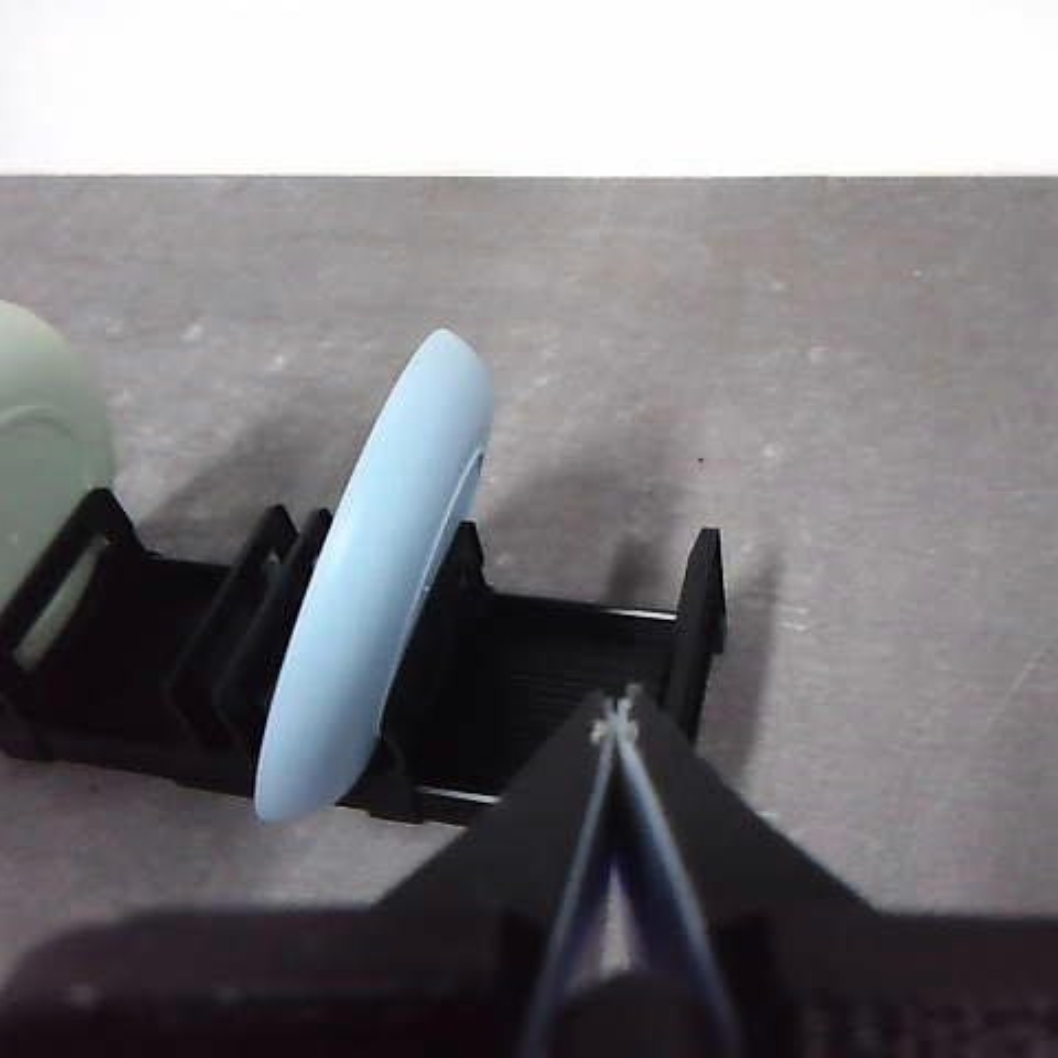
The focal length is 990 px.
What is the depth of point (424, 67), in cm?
73.1
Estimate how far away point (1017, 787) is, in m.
0.411
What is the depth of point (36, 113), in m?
0.824
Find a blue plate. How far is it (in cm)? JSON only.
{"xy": [406, 501], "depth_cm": 30.9}
